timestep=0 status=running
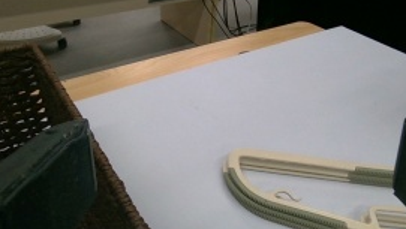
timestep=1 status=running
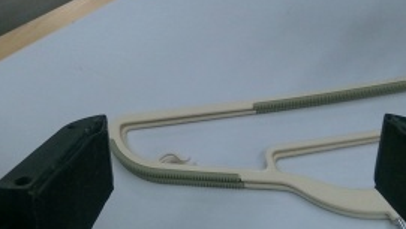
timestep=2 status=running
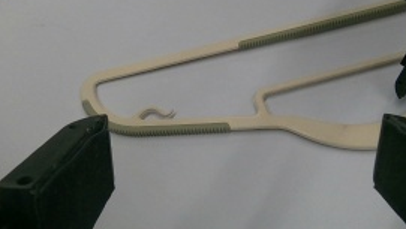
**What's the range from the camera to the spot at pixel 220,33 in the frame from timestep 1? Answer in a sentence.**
The depth is 39.5 centimetres.

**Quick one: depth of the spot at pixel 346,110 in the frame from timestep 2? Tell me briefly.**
22.2 centimetres, roughly.

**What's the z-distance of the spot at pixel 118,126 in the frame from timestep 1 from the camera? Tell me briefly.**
30.3 centimetres from the camera.

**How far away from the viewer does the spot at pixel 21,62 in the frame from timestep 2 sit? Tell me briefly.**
Depth: 30.3 centimetres.

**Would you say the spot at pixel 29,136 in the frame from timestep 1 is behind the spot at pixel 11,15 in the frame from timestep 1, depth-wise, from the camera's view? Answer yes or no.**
No

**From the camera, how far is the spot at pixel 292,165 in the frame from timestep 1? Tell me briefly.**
Around 26.3 centimetres.

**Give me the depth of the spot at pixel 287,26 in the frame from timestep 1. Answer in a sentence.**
The depth is 39.4 centimetres.

